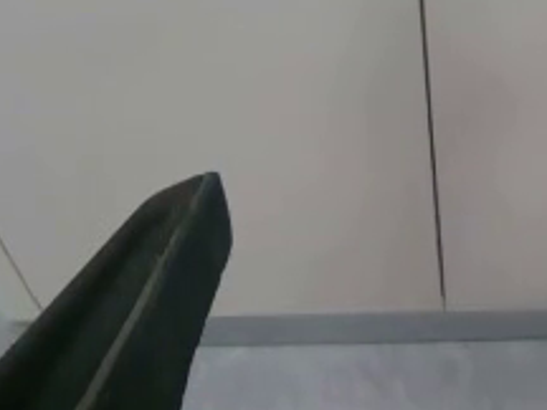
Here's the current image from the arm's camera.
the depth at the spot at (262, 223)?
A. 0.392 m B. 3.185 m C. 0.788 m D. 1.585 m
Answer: C
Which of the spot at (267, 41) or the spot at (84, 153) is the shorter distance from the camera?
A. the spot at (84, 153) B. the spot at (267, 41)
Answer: B
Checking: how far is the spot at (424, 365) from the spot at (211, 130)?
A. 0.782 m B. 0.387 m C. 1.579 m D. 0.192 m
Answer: B
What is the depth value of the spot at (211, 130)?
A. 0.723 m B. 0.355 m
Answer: A
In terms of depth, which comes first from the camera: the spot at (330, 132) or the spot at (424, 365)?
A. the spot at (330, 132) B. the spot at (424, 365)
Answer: A
